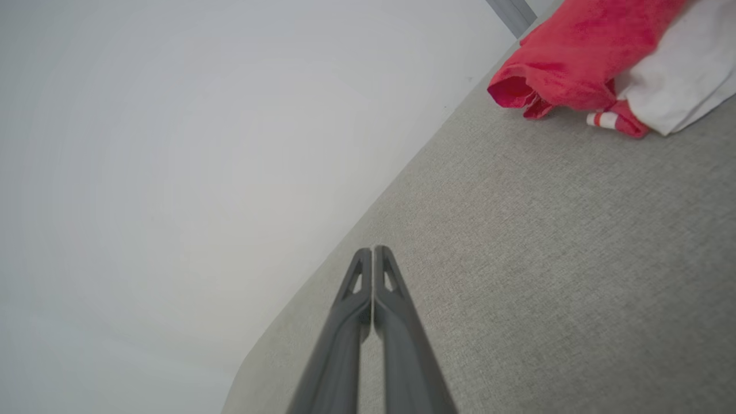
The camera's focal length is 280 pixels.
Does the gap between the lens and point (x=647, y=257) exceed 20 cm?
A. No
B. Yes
A
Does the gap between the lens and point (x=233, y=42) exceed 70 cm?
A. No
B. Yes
A
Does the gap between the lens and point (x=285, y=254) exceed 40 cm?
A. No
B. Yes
B
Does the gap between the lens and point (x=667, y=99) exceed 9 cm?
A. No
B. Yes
B
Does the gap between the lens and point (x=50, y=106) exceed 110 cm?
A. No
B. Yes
A
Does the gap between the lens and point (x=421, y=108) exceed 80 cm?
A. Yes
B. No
B
